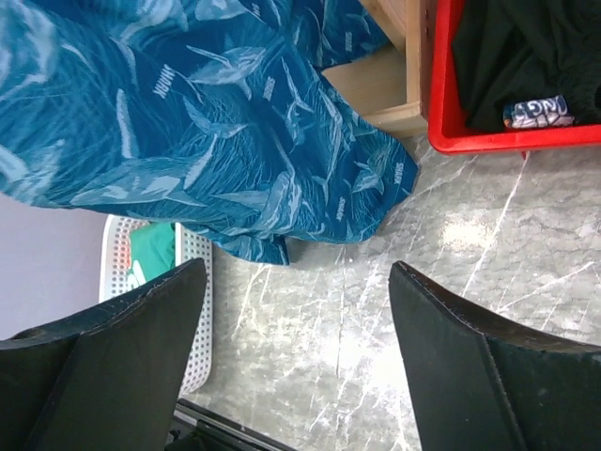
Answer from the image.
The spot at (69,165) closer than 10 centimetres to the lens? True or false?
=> false
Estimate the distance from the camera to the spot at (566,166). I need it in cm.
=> about 34.5 centimetres
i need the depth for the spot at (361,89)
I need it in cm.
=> about 48.7 centimetres
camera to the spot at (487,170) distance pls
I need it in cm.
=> about 38.6 centimetres
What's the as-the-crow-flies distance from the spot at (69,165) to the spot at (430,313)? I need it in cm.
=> about 20.2 centimetres
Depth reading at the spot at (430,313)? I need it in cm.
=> about 9.8 centimetres
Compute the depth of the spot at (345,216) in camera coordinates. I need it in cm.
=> about 39.3 centimetres
